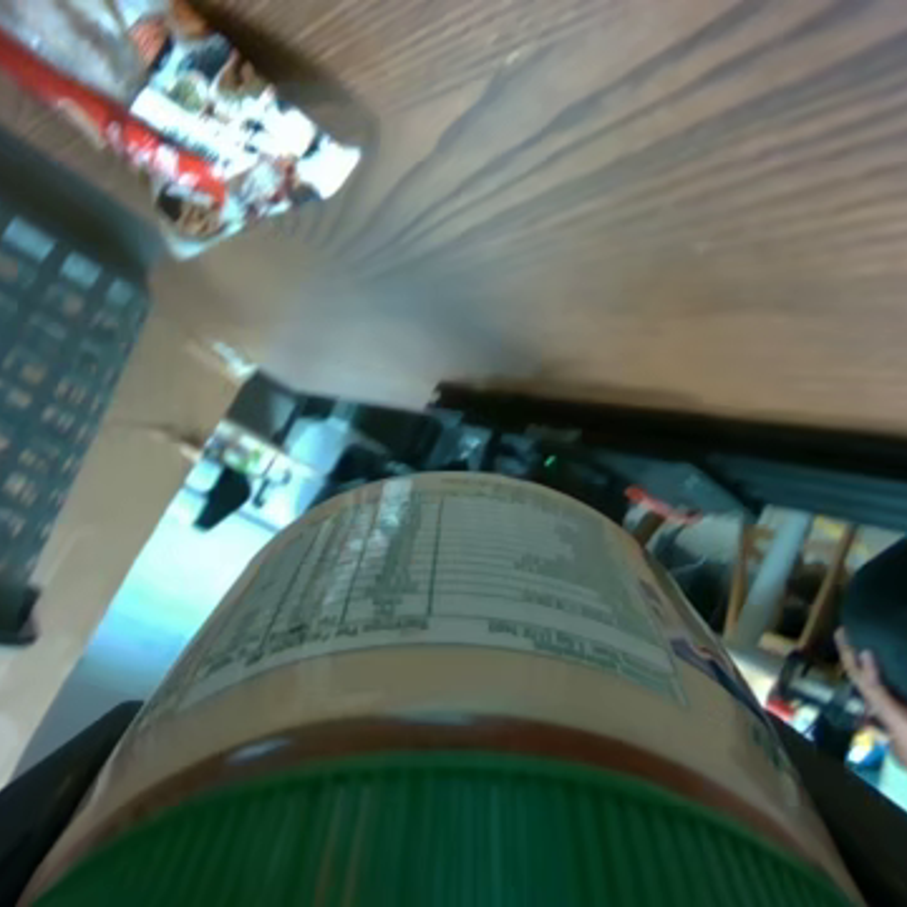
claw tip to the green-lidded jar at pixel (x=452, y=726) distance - 3.7 centimetres
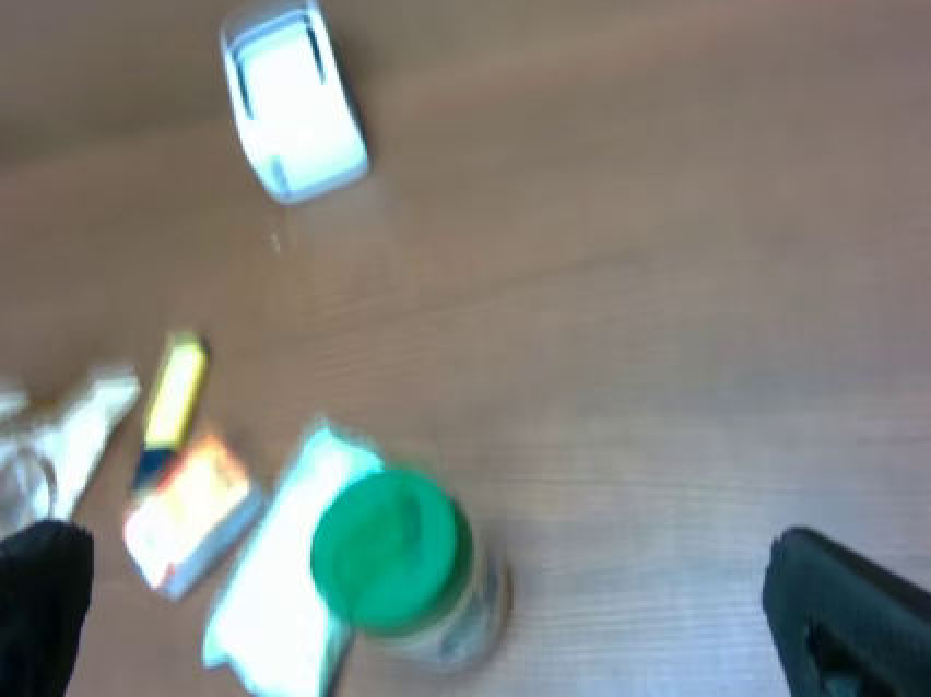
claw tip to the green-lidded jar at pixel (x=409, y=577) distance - 19.2 centimetres
